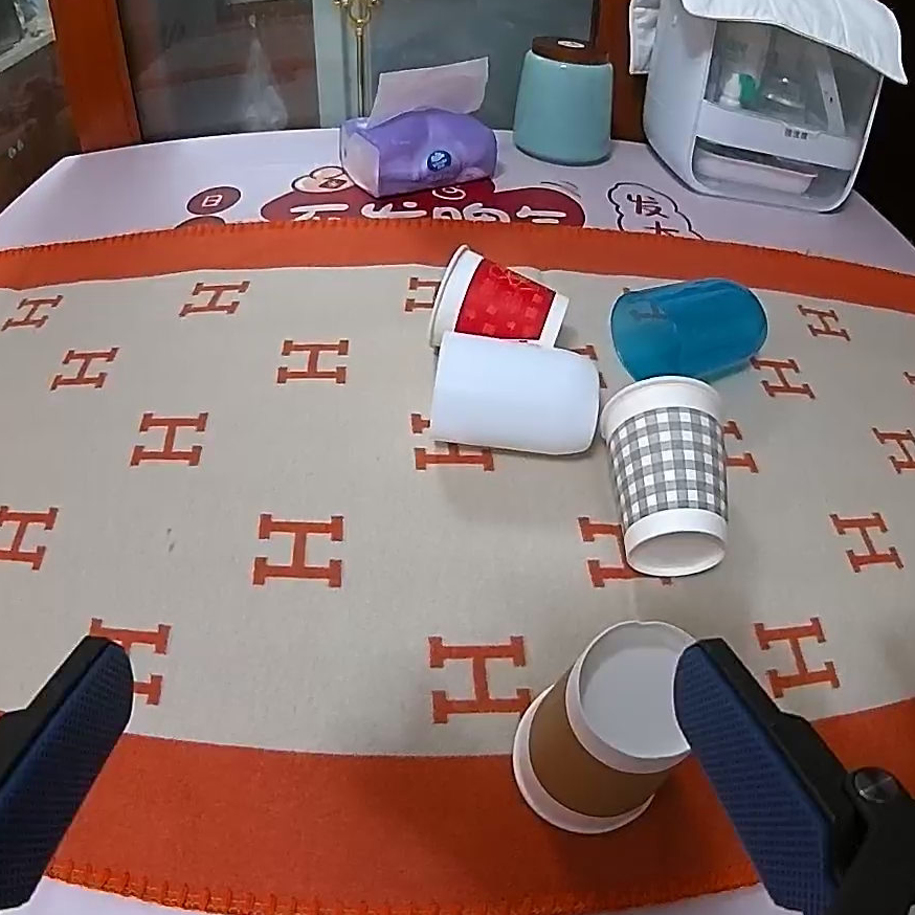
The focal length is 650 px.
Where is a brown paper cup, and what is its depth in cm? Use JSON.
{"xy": [599, 741], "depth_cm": 19.1}
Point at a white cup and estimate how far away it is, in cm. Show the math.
Pixel: (517, 397)
Edges: (434, 385), (598, 405)
Apparent span = sqrt((598 - 434)^2 + (405 - 385)^2) = 165 px
Actual span: about 9.2 cm
Depth = focal length * actual span / apparent span = 650 * 9.2 / 165 = 36.2 cm
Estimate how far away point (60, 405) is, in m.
0.412
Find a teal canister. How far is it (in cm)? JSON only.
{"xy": [564, 94], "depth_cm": 59.7}
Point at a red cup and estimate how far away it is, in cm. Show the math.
Pixel: (483, 297)
Edges: (437, 293), (560, 327)
Apparent span = sqrt((560 - 437)^2 + (327 - 293)^2) = 128 px
Actual span: about 7.9 cm
Depth = focal length * actual span / apparent span = 650 * 7.9 / 128 = 40.1 cm
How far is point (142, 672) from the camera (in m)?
0.288
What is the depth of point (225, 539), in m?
0.341
